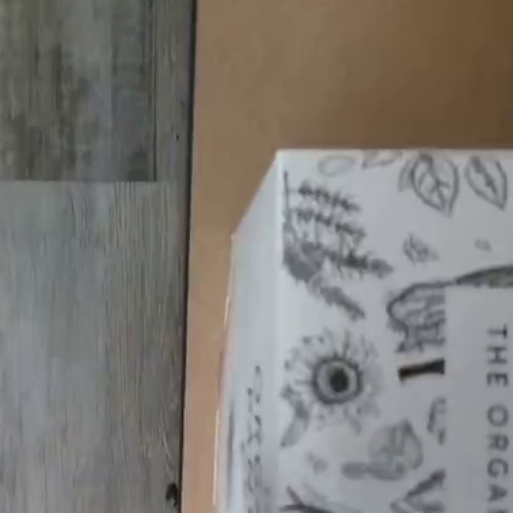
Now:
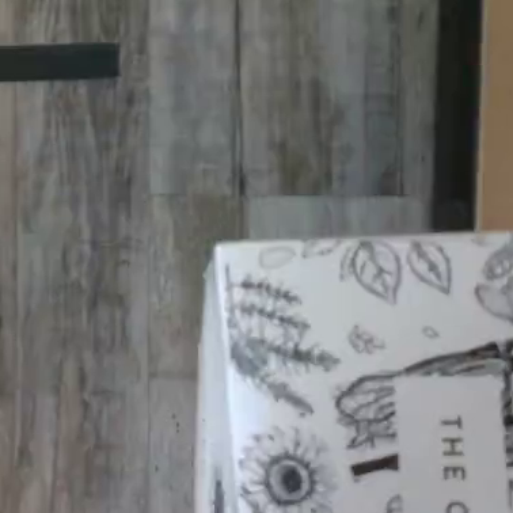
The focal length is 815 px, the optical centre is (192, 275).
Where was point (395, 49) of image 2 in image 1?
[147, 15]
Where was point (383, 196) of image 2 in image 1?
[133, 181]
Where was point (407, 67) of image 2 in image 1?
[161, 35]
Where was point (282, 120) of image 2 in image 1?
[19, 92]
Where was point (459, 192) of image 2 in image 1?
hidden
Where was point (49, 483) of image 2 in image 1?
out of view
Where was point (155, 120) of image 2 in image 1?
out of view
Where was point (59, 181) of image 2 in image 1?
out of view
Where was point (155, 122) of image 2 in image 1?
out of view
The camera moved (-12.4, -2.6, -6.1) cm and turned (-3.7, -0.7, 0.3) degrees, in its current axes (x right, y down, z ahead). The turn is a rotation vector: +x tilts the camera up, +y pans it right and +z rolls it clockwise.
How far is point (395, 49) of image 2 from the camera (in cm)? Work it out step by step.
In image 1: (147, 15)
Lens distortion: small
Corrected for the turn = (147, 15) rotated by (3.7, 0.7, -0.3) degrees = (155, -44)
Shift in x = 155 - 395 = -240 px
Pixels from centre = 155 - 192 = -37 px
Depth = (focal length * move right - pixels from centre * move ahead) / shift = (815 * (-12.4) - (-37) * (-6.1)) / (-240) = (-10106 - 225.7) / (-240) = -10331.7 / (-240) = 43.0 cm
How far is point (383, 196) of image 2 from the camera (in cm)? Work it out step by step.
In image 1: (133, 181)
Lens distortion: small
Corrected for the turn = (133, 181) rotated by (3.7, 0.7, -0.3) degrees = (142, 128)
Shift in x = 142 - 383 = -241 px
Pixels from centre = 142 - 192 = -50 px
Depth = (focal length * move right - pixels from centre * move ahead) / shift = (815 * (-12.4) - (-50) * (-6.1)) / (-241) = (-10106 - 305) / (-241) = -10411 / (-241) = 43.2 cm
